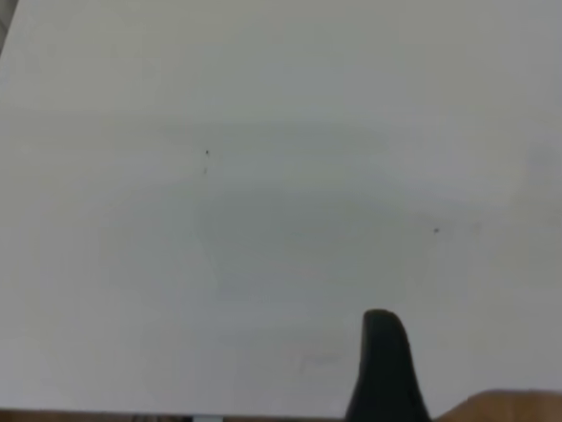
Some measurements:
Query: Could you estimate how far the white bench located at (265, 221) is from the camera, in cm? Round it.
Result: 40 centimeters
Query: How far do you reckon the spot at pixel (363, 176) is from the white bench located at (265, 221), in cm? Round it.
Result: 8 centimeters
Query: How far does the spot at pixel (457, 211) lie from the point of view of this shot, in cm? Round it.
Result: 39 centimeters
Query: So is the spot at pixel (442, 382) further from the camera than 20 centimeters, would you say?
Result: yes
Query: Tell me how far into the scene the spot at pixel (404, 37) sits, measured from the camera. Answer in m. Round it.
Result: 0.46 meters
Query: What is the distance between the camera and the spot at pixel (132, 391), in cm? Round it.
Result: 35 centimeters
